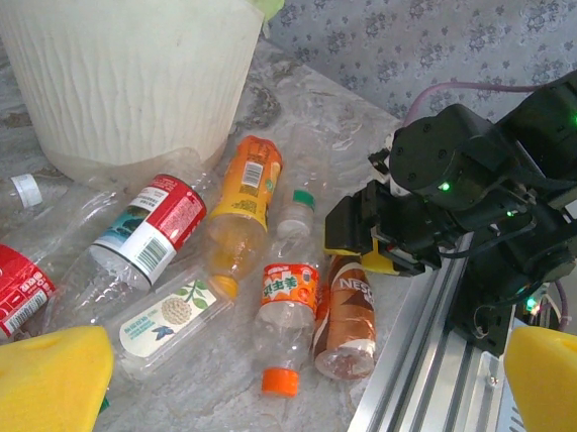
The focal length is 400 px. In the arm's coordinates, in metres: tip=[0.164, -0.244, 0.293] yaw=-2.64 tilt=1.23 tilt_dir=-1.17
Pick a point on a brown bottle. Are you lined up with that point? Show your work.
Brown bottle: at (345, 314)
Going straight down, the gripper lands: below the picture
Gap right in the picture ≈ 0.098 m
Gap up in the picture ≈ 0.135 m
Picture right, in the arm's axes = (cos(yaw), sin(yaw)) = (cos(-2.64), sin(-2.64)) = (-0.877, -0.481)
Picture up, in the arm's axes = (-sin(yaw), cos(yaw)) = (0.481, -0.877)
Move = gap right × picture right + gap up × picture up = 0.098 × (-0.877, -0.481) + 0.135 × (0.481, -0.877) = (-0.021, -0.166) m
New position = tip + move = (0.164, -0.244) + (-0.021, -0.166) = (0.143, -0.410) m
Length of the move = √((-0.021)² + (-0.166)²) = 0.167 m
Lined up (within 0.02 m)? 0.167 ≥ 0.02, so no
